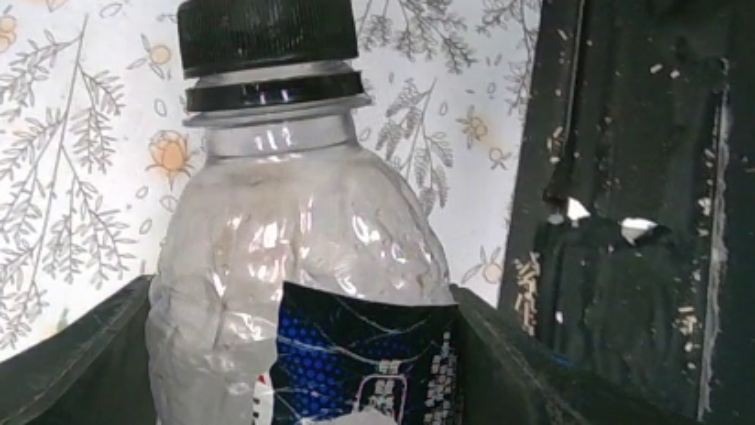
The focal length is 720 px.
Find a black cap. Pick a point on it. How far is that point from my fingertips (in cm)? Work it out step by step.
Where the fingertips would meet: pixel (306, 300), depth ~ 14.9 cm
Black cap: pixel (277, 24), depth ~ 10.8 cm
Forward = object depth - fingertip depth = 10.8 - 14.9 = -4.1 cm
Right of the fingertips ~ -0.4 cm
Down from the fingertips ~ -4.6 cm
Straight-line distance = sqrt(forward**2 + right**2 + down**2) = sqrt((-4.1)**2 + (-0.4)**2 + (-4.6)**2) = 6.2 cm
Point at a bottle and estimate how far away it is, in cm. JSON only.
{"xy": [305, 358], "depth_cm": 10.3}
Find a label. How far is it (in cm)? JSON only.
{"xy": [354, 354], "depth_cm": 10.4}
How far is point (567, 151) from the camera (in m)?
0.321
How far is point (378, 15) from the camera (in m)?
0.331
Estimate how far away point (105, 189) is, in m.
0.319
